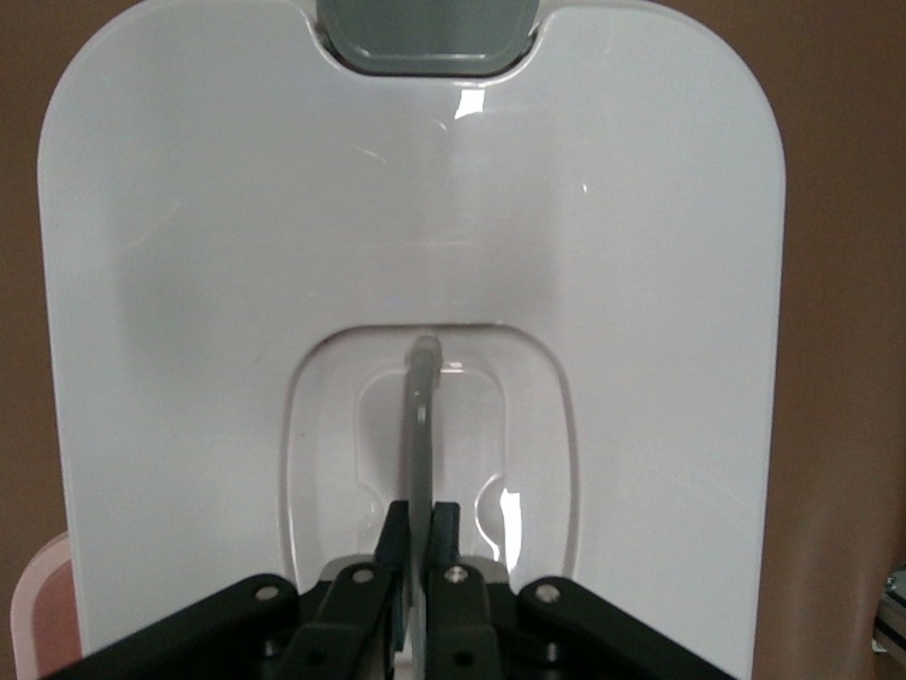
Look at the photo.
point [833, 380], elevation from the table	0.0 centimeters
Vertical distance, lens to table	39.1 centimeters
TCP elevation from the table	23.9 centimeters
